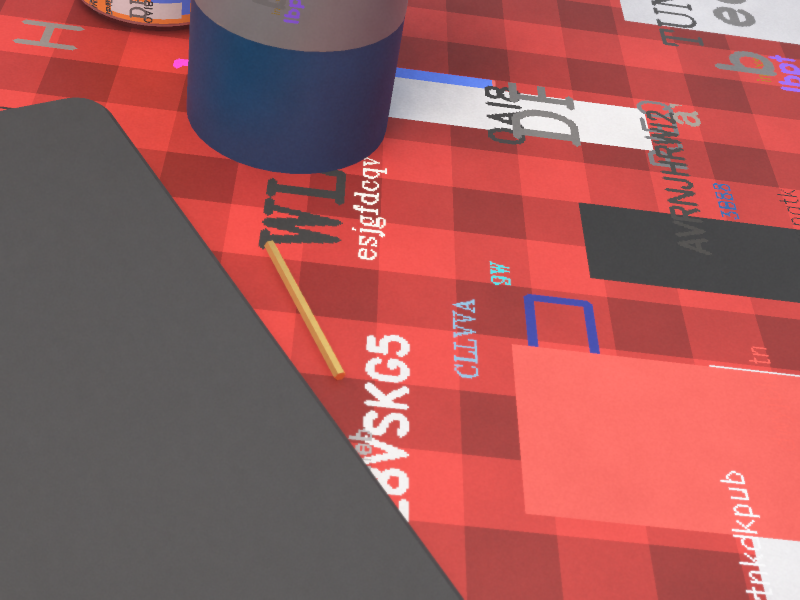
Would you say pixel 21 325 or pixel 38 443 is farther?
pixel 21 325

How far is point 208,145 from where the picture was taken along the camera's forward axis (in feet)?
1.196

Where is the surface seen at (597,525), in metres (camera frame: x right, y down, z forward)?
(0.044, 0.050, 0.281)

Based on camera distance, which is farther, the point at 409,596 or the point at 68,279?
the point at 68,279

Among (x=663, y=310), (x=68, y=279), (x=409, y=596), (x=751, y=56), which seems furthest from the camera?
(x=751, y=56)

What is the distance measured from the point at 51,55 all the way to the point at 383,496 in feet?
0.651

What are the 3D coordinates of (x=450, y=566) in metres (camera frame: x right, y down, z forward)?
(0.011, 0.056, 0.267)

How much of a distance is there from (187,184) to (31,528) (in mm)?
131

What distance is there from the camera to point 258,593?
24.1 centimetres

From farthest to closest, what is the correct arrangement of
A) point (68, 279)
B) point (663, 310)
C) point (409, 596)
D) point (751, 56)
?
point (751, 56), point (663, 310), point (68, 279), point (409, 596)

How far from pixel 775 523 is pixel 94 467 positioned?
15.1cm

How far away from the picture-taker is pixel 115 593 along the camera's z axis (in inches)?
9.29

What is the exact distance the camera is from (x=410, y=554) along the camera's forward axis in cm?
25.2

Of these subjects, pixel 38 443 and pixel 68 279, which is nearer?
pixel 38 443

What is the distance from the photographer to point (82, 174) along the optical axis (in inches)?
12.88

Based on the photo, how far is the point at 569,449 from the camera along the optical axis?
0.297 meters

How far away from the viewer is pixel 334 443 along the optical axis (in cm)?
27.1

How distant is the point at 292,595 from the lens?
241 millimetres

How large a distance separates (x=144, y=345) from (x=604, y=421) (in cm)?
11.0

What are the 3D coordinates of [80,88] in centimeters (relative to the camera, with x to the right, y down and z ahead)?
(-9.5, -6.3, 37.7)

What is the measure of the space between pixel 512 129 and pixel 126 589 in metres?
0.208

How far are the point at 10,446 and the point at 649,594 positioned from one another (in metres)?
0.136

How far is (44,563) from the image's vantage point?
0.239 metres
